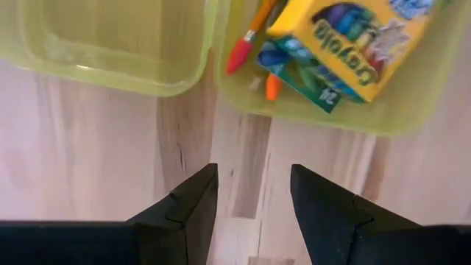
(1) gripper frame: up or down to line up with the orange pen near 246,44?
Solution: up
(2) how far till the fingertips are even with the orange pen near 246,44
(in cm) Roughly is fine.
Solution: 8
